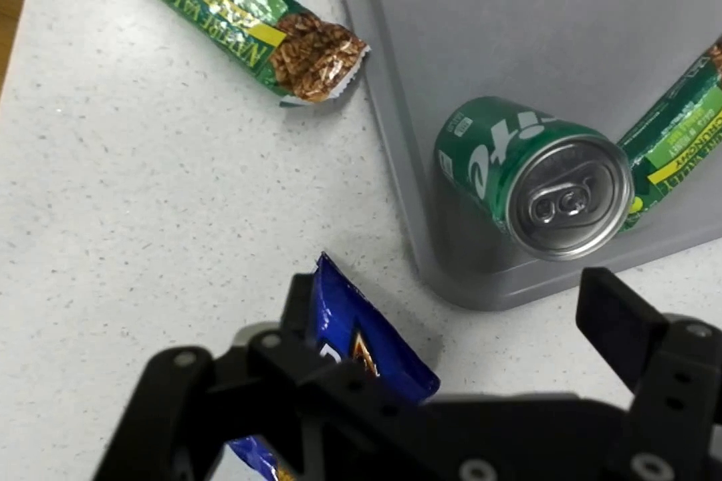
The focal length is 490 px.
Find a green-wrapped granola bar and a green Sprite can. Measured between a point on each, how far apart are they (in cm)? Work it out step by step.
Green-wrapped granola bar: at (715, 95), depth ~ 27.5 cm
Green Sprite can: at (540, 169), depth ~ 19.1 cm
Offset across the image ~ 14.1 cm
Depth offset = 27.5 - 19.1 = 8.4 cm
Total distance = sqrt(offset across the image**2 + depth offset**2) = sqrt(14.1**2 + 8.4**2) = 16.4 cm
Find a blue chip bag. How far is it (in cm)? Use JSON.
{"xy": [349, 331], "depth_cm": 28.7}
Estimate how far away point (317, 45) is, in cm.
23.9
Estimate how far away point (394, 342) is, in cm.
29.1
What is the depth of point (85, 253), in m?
0.285
